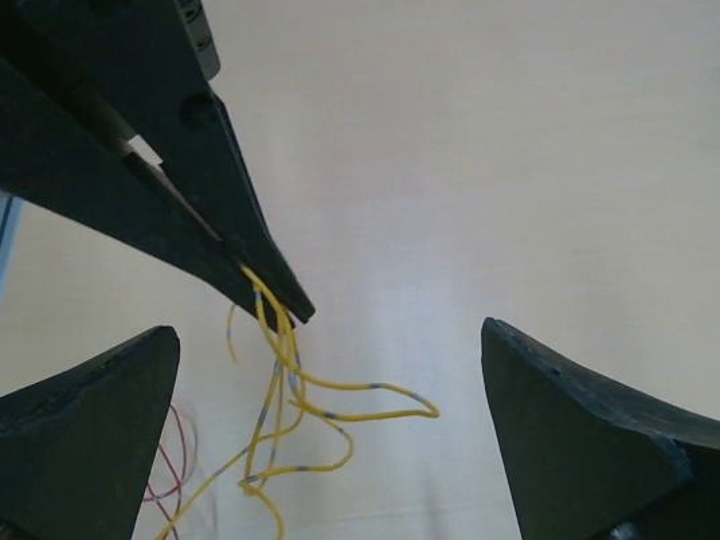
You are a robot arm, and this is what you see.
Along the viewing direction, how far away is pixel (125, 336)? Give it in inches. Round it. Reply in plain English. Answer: The depth is 13 inches.
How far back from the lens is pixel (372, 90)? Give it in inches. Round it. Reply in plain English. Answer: About 17 inches from the camera.
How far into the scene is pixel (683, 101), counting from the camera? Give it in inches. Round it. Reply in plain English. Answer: 16 inches, roughly.
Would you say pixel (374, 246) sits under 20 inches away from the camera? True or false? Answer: True
